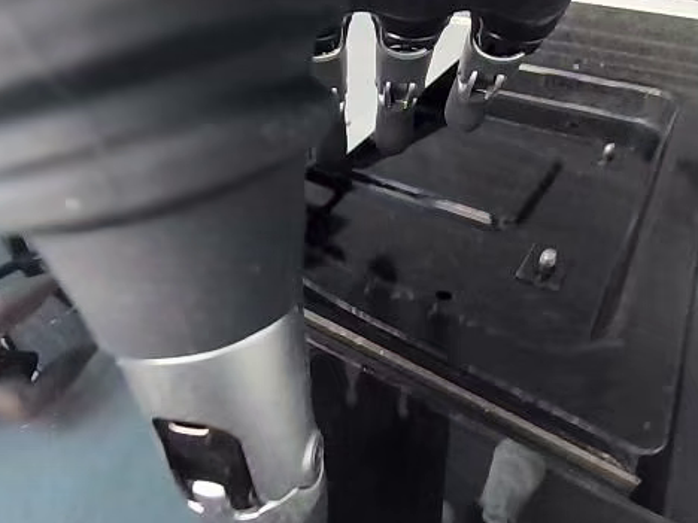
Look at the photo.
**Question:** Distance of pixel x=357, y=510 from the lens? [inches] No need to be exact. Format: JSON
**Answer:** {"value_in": 3}

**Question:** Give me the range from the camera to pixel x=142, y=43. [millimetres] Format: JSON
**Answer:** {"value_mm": 39}

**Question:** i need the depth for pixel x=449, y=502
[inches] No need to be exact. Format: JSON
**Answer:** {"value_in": 3}

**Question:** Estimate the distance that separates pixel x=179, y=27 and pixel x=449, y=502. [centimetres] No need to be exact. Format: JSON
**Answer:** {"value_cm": 8}

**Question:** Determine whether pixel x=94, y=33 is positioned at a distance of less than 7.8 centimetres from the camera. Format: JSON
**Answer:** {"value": true}

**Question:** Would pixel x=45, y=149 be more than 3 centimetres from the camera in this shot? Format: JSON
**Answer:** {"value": true}

